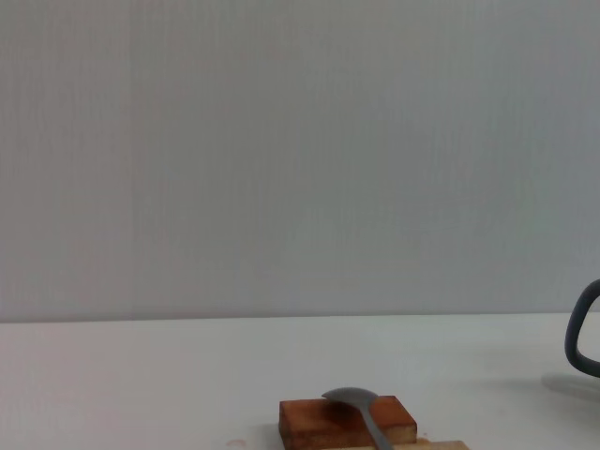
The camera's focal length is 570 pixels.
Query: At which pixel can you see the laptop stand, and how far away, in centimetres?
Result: Can't see any laptop stand.
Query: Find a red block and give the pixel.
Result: (310, 424)
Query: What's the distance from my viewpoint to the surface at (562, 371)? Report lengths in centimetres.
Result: 38.8
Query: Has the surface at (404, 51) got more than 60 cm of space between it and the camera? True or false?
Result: False.
